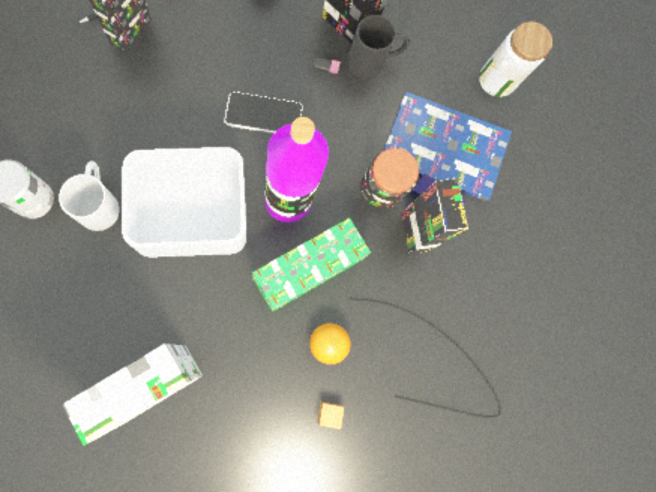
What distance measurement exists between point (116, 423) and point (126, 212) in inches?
13.83

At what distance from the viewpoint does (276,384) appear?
0.883 metres

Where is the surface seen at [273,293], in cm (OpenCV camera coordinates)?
(-9.2, 8.0, 84.1)

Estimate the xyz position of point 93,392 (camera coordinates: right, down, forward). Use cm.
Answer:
(-31.3, 19.6, 64.2)

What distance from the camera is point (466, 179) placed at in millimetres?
1001

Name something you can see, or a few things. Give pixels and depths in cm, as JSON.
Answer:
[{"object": "jar", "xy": [515, 59], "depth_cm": 94.4}, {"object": "mug", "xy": [87, 200], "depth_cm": 89.7}, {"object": "block", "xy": [331, 414], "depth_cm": 85.1}]

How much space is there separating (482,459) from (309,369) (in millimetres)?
337

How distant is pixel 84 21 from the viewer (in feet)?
3.176

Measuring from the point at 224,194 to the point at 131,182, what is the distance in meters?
0.169

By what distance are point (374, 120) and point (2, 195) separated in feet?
2.238

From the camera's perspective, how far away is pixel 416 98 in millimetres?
1022

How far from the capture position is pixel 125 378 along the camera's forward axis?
652mm

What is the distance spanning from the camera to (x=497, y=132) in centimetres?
103.0

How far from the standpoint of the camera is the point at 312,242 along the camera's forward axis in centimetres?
86.9

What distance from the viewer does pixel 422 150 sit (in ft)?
3.284
